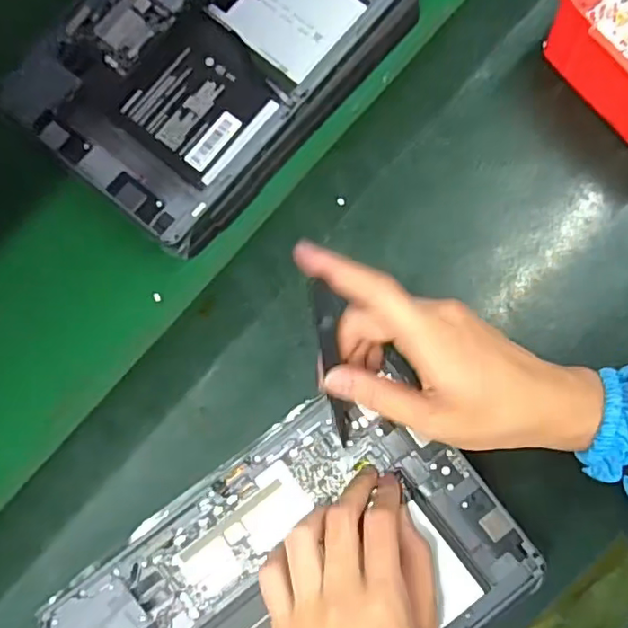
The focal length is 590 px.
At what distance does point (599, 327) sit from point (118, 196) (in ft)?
1.086

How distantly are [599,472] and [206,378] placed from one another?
254 millimetres

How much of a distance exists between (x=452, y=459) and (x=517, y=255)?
0.146 m

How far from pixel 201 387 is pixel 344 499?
138 mm

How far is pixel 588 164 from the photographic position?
1.320 feet

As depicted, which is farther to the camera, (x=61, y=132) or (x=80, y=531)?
(x=61, y=132)

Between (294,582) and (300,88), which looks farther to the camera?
(300,88)

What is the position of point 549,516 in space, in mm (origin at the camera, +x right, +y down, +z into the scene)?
(150, 130, 346)

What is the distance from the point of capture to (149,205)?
16.66 inches

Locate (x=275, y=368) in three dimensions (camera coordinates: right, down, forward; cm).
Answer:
(-2.3, 3.8, 39.9)

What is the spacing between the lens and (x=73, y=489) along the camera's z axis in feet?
1.309

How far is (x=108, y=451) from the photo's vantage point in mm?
400

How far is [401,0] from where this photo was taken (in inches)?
17.23

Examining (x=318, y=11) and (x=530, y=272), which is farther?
(x=318, y=11)

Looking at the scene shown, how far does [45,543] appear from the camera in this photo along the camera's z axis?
397mm

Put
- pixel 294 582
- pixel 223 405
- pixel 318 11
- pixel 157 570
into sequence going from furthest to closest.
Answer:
pixel 318 11 → pixel 223 405 → pixel 157 570 → pixel 294 582

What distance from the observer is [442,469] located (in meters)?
0.346

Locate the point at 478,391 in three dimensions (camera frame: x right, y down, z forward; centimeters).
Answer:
(8.4, 4.0, 28.7)

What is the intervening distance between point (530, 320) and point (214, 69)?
0.903 ft

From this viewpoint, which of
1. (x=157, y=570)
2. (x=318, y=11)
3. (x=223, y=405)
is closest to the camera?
(x=157, y=570)

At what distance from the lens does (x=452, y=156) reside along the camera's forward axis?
41.5cm

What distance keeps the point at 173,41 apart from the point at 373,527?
357mm

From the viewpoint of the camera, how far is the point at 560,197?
15.52 inches
